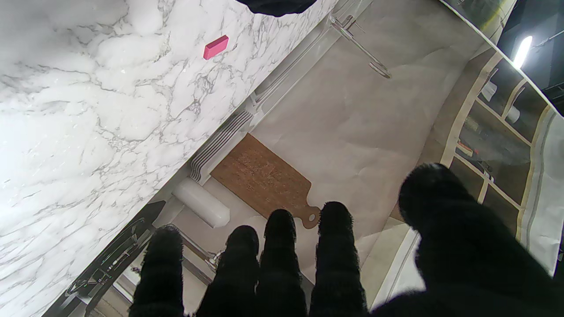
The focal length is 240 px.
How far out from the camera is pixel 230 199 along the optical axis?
64.9cm

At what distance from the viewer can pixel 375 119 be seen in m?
0.795

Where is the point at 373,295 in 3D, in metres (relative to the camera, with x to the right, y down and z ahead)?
(0.263, 0.357, 0.642)

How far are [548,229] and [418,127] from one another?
566 mm

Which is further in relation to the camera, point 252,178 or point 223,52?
point 252,178

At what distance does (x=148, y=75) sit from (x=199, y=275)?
1.619 feet

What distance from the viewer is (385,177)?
74.1 cm

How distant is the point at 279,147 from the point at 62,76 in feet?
1.850

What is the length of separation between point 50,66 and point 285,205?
56.7 centimetres

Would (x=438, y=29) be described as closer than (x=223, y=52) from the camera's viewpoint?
No

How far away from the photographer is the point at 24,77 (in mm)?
150

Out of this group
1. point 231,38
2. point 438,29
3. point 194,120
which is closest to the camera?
point 231,38

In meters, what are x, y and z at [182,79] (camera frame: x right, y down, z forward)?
(-0.124, -0.110, 0.322)

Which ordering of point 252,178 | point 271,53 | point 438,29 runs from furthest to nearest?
point 438,29 → point 252,178 → point 271,53

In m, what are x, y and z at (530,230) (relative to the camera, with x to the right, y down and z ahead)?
(0.853, 0.229, 0.787)

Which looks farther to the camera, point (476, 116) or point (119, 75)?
point (476, 116)

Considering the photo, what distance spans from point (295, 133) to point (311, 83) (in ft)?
0.626

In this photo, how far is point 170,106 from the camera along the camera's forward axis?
34.4cm

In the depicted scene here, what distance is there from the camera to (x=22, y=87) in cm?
15.3

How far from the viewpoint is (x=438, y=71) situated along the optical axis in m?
0.920

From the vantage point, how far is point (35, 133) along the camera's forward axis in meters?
0.184

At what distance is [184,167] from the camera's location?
0.646m
